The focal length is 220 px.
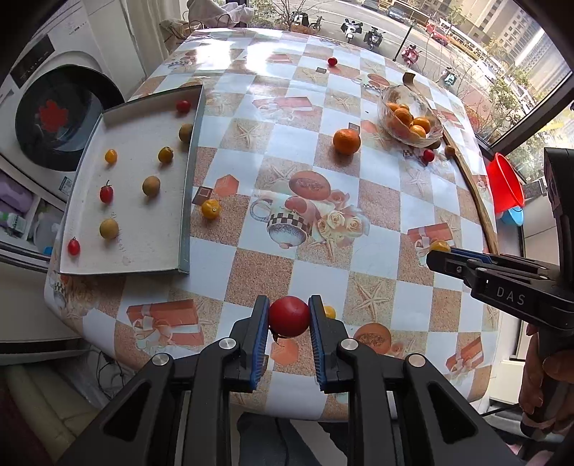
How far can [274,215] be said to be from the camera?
25.7cm

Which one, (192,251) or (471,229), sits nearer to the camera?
(192,251)

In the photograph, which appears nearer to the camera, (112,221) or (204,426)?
(204,426)

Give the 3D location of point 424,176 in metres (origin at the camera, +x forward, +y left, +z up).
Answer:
(0.300, -0.220, 0.112)

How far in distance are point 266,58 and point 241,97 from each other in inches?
6.08

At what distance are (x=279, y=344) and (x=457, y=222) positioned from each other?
1.078ft

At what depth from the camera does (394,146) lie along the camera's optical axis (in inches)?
12.09

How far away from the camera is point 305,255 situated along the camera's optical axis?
25.0cm

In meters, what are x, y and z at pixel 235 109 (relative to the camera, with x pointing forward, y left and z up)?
(0.294, 0.084, 0.212)

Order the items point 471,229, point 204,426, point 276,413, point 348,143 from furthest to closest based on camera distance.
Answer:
point 471,229, point 348,143, point 276,413, point 204,426

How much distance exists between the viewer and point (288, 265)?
245 mm

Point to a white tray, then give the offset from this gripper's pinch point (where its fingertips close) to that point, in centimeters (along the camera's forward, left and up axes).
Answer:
[144, 229], offset (10.1, 17.9, 5.4)

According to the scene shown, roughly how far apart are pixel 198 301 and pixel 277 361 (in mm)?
108

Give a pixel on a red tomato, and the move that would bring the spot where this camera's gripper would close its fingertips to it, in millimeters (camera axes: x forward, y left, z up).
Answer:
(289, 317), offset (-24, 0, -1)

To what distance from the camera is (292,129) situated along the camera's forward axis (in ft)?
0.959

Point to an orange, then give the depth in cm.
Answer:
(346, 141), 26.3 cm

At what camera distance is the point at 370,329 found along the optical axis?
235 mm

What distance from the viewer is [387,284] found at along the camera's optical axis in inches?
9.88

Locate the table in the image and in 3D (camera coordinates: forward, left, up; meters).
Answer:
[282, 151], at (0.280, 0.009, 0.126)

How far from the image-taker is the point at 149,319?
0.684 ft

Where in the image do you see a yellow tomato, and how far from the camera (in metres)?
(211, 208), 0.233 metres

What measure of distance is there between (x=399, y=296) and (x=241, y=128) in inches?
12.40
